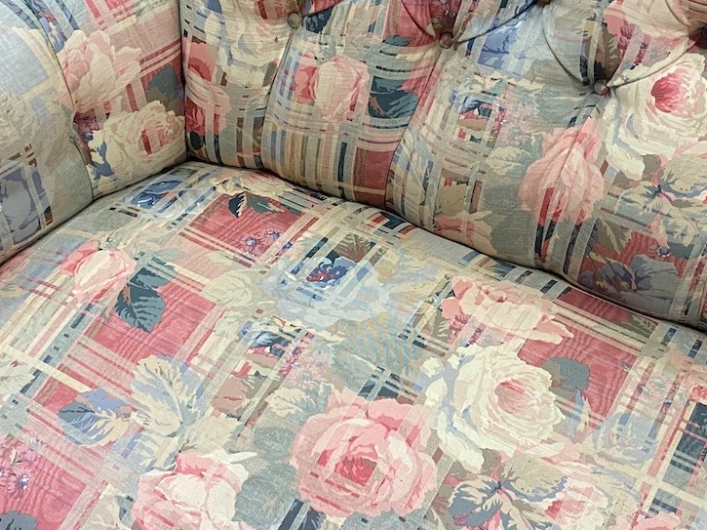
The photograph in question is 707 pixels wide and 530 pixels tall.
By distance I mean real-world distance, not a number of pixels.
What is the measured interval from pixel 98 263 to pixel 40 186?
10 cm

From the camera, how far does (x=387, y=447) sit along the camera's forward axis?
3.20 ft

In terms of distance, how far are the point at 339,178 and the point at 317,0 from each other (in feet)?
0.63

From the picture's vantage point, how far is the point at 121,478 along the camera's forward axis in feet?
3.18

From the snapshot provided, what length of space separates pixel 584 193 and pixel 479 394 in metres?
0.22

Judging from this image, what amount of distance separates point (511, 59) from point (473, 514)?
16.9 inches

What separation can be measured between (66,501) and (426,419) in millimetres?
329

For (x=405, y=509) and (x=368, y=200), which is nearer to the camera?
(x=405, y=509)

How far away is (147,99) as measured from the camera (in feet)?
3.81

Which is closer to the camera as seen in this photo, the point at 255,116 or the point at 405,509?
the point at 405,509

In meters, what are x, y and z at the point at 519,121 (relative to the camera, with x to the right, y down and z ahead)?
(0.16, -0.14, 1.03)

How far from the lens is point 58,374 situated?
3.38 ft

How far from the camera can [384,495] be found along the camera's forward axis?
951 mm

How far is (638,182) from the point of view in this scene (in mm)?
990

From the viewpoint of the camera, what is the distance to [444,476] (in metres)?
0.96

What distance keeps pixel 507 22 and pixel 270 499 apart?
1.64 ft

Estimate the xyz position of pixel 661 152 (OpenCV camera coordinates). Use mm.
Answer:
(287, -105, 976)

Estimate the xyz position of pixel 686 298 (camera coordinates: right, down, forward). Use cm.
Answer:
(32, 3, 102)

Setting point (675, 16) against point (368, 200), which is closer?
point (675, 16)

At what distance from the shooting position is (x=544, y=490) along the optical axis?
945 millimetres

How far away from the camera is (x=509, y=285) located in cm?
109
